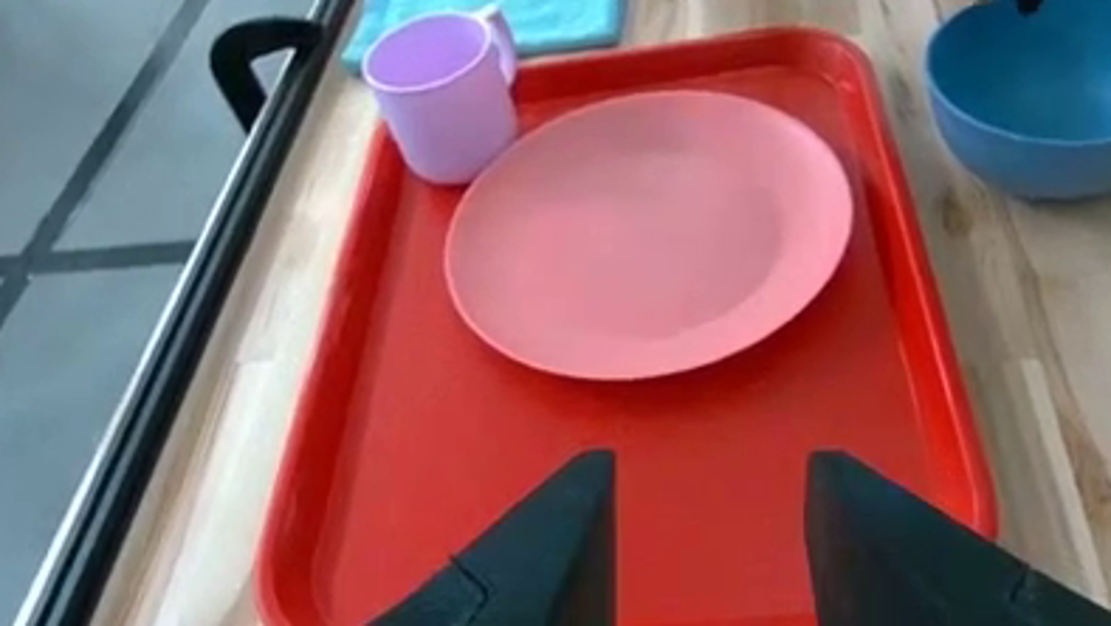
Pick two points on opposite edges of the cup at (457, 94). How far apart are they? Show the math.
Physical size ≈ 10.5 cm
Edge pixels: (418, 16), (490, 160)
Size in pixels = √((490 − 418)² + (160 − 16)²) = 161 px
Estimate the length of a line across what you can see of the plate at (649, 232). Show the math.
Physical size ≈ 24.3 cm
Edge pixels: (450, 279), (849, 191)
Size in pixels = √((849 − 450)² + (279 − 191)²) = 409 px
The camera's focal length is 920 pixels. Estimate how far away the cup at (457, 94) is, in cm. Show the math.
Distance = focal length × physical size ÷ size in pixels = 920 × 10.5 ÷ 161 = 60.0 cm
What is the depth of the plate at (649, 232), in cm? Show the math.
Distance = focal length × physical size ÷ size in pixels = 920 × 24.3 ÷ 409 = 54.7 cm
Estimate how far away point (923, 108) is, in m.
0.608
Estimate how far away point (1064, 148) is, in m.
0.471
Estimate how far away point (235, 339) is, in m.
0.578
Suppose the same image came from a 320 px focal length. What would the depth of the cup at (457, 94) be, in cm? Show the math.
Distance = focal length × physical size ÷ size in pixels = 320 × 10.5 ÷ 161 = 20.9 cm
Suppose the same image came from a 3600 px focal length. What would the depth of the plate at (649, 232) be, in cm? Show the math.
Distance = focal length × physical size ÷ size in pixels = 3600 × 24.3 ÷ 409 = 213.9 cm
